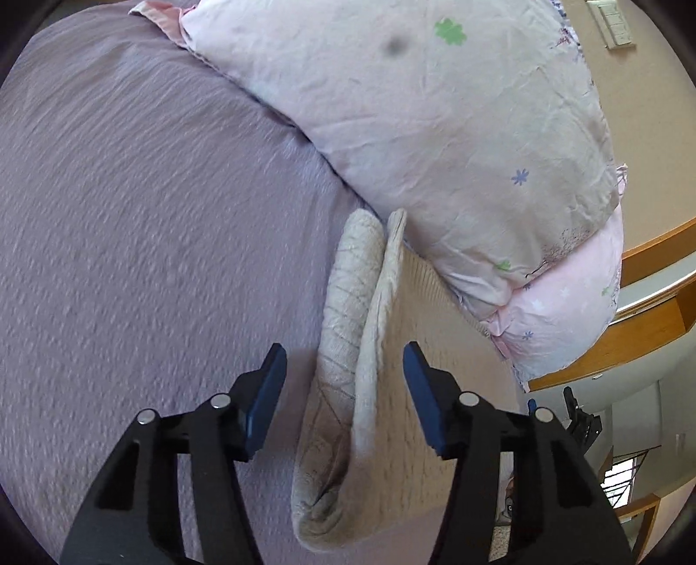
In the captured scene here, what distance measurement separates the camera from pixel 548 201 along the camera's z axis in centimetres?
23.1

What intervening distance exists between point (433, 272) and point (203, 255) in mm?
237

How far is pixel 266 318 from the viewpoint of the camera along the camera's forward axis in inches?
4.84

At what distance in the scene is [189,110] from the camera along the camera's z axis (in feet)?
0.38

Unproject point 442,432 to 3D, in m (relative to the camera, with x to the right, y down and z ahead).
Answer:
(0.027, 0.045, 0.069)

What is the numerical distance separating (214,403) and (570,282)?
0.56m

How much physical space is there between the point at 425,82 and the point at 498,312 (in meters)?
0.41

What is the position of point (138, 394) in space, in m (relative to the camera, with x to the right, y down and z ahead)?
(-0.079, 0.041, 0.069)

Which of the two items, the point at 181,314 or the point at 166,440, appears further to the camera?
the point at 181,314

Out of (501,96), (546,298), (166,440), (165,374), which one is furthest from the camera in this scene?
(546,298)

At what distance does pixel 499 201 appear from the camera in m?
0.24

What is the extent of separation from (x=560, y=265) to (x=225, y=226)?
1.689 ft

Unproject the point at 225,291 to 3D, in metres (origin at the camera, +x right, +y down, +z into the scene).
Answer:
(-0.057, 0.003, 0.110)

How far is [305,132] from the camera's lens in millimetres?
187

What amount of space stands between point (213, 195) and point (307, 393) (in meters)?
0.11

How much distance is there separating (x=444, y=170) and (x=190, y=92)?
0.705 ft

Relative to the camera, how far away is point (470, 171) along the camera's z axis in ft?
0.70

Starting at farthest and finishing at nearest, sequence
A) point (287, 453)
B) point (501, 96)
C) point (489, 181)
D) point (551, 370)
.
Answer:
point (551, 370) → point (489, 181) → point (501, 96) → point (287, 453)

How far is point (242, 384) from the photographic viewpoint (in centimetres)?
8.3

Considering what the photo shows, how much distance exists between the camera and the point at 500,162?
20.1 centimetres

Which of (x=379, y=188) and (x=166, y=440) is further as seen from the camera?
(x=379, y=188)

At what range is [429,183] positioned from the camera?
0.742ft

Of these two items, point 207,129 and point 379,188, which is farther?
point 379,188
